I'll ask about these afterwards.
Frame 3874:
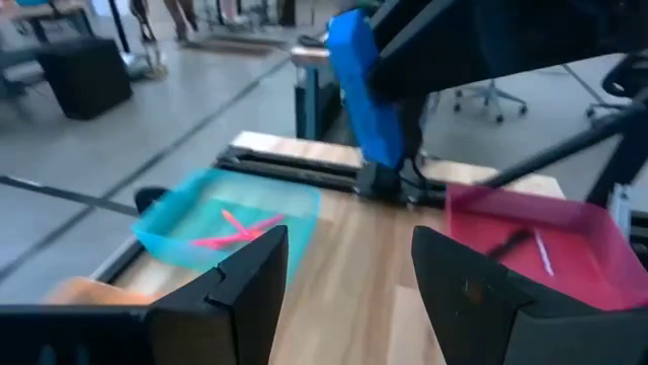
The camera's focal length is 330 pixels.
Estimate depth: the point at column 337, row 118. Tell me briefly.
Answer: Roughly 2.49m.
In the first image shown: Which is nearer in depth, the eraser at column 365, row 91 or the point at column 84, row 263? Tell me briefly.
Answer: The eraser at column 365, row 91, I think.
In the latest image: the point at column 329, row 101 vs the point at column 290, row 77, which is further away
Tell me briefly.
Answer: That's the point at column 290, row 77.
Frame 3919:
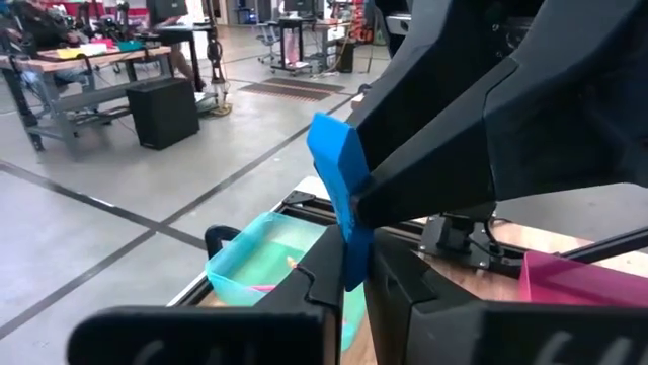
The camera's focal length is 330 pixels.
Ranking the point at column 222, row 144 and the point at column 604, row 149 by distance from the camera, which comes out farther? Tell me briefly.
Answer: The point at column 222, row 144 is more distant.
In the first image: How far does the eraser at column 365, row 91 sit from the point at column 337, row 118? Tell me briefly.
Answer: approx 2.42m
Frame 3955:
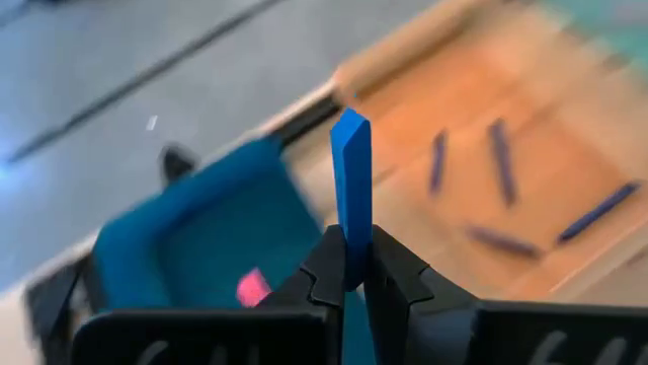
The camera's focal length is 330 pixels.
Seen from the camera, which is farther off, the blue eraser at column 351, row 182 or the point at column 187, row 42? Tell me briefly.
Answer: The point at column 187, row 42 lies farther out.
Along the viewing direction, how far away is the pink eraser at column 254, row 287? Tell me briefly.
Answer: The depth is 0.31m.
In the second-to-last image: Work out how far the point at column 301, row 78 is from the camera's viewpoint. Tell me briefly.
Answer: Somewhere near 5.78m.
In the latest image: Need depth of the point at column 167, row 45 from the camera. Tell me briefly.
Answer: 1.64m, roughly.
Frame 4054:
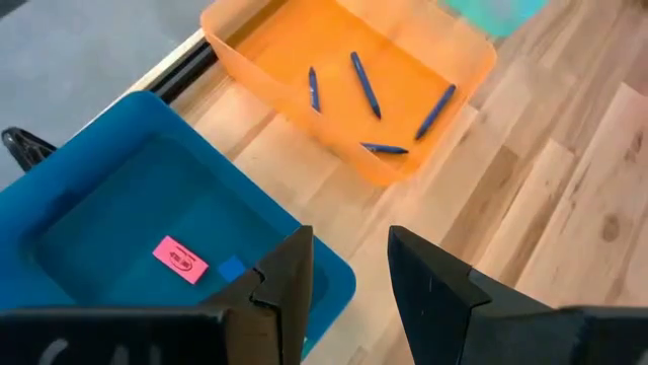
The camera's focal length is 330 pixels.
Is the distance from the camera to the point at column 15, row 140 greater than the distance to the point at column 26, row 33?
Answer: no
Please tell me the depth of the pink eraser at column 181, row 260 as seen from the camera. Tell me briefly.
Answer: Maybe 0.30m.
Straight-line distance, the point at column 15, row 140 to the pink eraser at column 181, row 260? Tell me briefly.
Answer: 0.19m
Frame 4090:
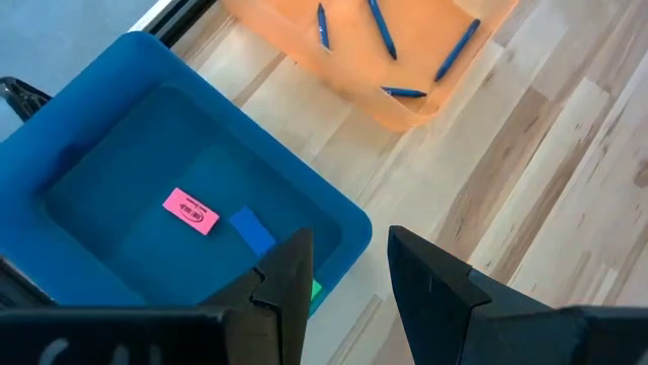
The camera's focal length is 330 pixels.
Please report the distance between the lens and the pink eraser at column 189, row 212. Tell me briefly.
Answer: Estimated at 0.29m.
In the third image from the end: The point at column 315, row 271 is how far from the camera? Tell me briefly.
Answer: I'd estimate 0.07m.
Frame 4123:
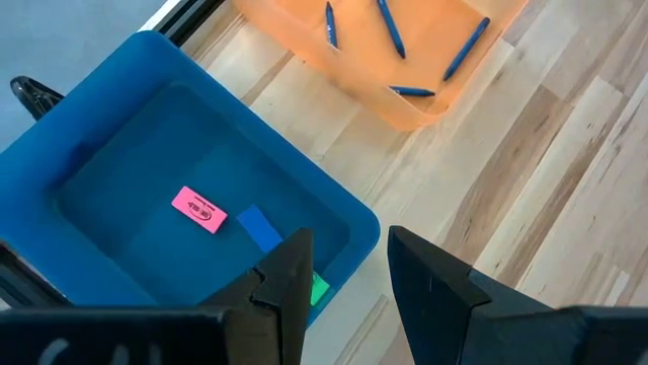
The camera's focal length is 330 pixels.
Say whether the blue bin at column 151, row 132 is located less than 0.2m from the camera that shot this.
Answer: no
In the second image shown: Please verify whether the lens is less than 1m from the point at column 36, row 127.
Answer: no
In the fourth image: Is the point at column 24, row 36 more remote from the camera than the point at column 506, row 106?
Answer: yes
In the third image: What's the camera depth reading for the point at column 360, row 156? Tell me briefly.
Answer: It's 0.08m away.
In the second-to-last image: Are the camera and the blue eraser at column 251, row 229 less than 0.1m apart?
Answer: no
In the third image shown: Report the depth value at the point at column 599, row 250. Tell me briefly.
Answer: Estimated at 0.28m.
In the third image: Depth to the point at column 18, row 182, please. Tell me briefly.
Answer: The camera is 1.49m from the point at column 18, row 182.
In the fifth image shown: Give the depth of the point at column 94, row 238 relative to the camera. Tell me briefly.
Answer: It's roughly 0.29m from the lens.
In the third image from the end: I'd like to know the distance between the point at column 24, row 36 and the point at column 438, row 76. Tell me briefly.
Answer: 1.58m
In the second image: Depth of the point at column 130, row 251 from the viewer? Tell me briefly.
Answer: The depth is 2.03m.
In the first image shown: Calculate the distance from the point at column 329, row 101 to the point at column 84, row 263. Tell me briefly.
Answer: I get 1.68m.
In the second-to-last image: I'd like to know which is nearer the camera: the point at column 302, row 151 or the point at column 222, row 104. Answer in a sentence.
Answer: The point at column 222, row 104 is closer to the camera.
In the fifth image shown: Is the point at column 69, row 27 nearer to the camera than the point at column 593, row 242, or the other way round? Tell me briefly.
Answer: That would be the point at column 593, row 242.
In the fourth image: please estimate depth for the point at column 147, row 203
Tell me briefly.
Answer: It's about 0.32m away.
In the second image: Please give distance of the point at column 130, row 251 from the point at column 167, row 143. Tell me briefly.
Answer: Somewhere around 1.64m.
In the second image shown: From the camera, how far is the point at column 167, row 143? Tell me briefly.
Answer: That's 3.37m.
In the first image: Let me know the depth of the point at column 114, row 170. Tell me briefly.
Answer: Around 2.40m.
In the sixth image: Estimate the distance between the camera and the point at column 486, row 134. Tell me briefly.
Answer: 0.34m or so.
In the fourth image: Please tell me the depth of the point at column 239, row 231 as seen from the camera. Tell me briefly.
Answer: The point at column 239, row 231 sits about 0.32m away.
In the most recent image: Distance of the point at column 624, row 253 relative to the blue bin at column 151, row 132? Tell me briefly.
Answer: It comes to 0.48m.
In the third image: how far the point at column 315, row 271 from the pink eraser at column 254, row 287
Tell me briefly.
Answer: I'd say 0.26m.
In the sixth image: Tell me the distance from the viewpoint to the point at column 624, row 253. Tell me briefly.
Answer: Roughly 0.32m.
